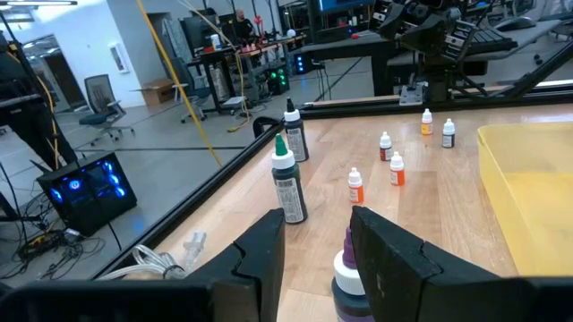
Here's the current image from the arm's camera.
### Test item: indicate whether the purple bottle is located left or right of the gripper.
right

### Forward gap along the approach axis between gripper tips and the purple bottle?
67 mm

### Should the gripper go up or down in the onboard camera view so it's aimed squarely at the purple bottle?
down

